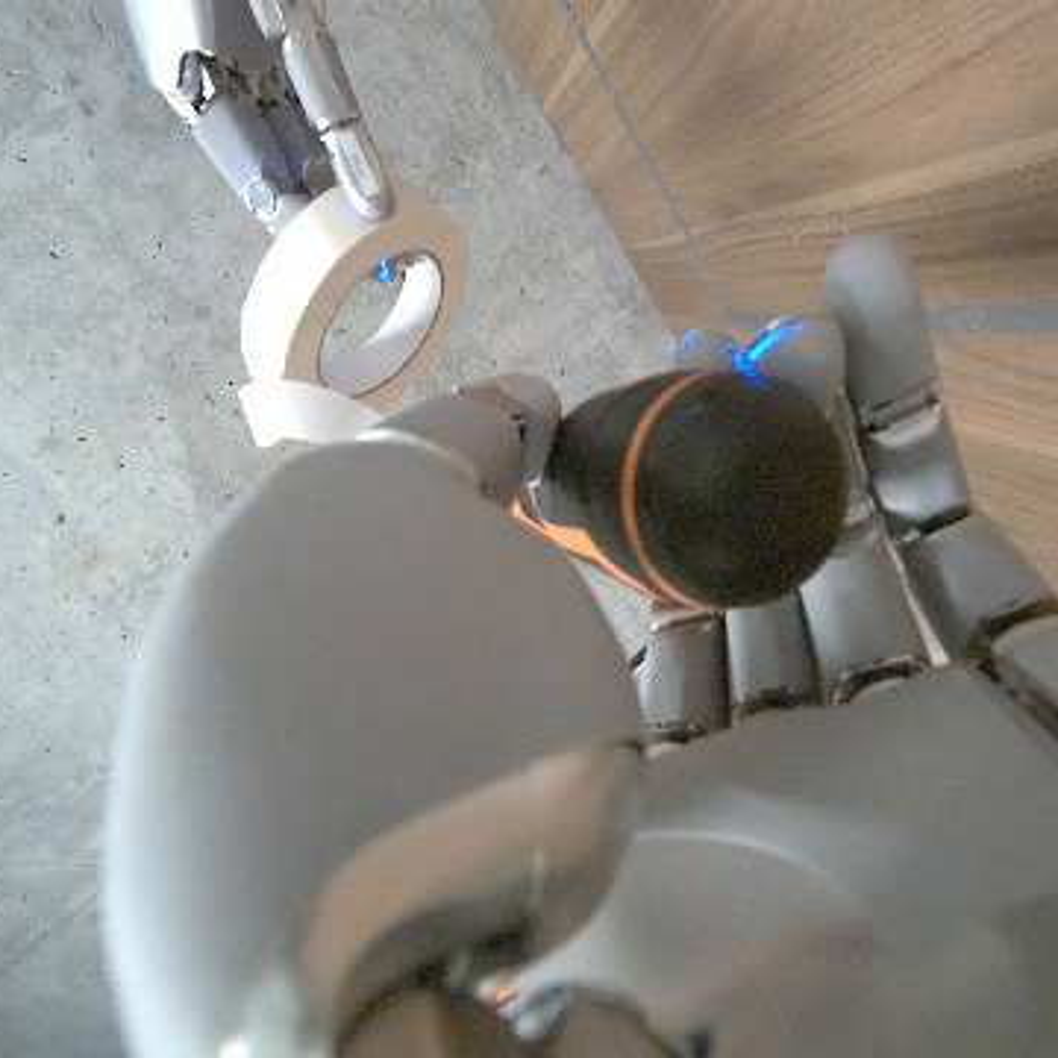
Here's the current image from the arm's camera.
The roll at x=315, y=401 is roughly 13 centimetres across.
